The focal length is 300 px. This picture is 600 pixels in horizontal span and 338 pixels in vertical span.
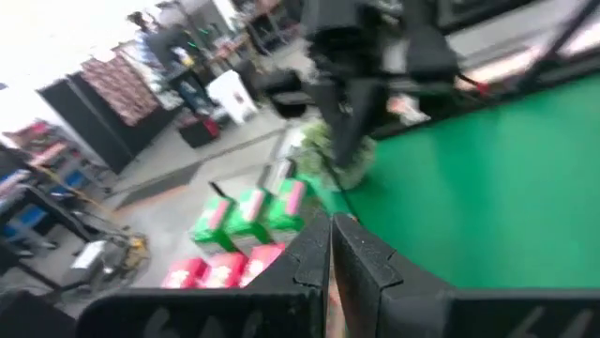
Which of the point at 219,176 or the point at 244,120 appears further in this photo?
the point at 244,120

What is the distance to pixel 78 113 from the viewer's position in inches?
179.09

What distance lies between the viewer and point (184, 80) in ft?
13.316

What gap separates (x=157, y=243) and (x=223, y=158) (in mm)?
1168

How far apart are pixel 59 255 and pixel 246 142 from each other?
2456 mm

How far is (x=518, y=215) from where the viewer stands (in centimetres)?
38.4

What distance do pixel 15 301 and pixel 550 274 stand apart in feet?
8.196

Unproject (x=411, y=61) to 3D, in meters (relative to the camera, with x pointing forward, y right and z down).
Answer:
(0.252, 0.090, -0.092)

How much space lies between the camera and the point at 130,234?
9.703 ft

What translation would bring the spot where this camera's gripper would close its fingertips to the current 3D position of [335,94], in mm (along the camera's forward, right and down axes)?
(167, 19, -90)

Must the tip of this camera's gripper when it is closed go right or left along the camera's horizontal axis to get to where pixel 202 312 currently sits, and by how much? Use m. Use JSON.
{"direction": "left", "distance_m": 0.022}

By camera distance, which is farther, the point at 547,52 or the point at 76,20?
the point at 76,20

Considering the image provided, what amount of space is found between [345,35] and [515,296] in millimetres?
250

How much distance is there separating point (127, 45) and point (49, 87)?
5.123 ft

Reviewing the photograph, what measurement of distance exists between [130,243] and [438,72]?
125.18 inches

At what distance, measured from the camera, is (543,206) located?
0.377 meters

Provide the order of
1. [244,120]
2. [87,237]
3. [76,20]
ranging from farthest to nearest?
[76,20]
[244,120]
[87,237]

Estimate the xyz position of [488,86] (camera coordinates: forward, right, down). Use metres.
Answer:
(0.578, 0.357, -0.163)

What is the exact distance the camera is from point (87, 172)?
4.295 metres

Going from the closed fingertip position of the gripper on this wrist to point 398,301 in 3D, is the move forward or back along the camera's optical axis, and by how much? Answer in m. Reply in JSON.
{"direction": "back", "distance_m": 0.060}

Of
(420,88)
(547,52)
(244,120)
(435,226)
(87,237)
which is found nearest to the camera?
(420,88)

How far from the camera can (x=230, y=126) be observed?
165.91 inches

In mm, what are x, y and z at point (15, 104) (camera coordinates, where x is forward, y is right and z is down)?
(4149, -3964, -926)

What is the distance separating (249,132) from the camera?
364.6 centimetres

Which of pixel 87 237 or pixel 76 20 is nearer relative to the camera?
pixel 87 237

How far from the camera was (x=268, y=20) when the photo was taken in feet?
17.858

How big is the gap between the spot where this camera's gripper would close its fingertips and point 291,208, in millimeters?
238
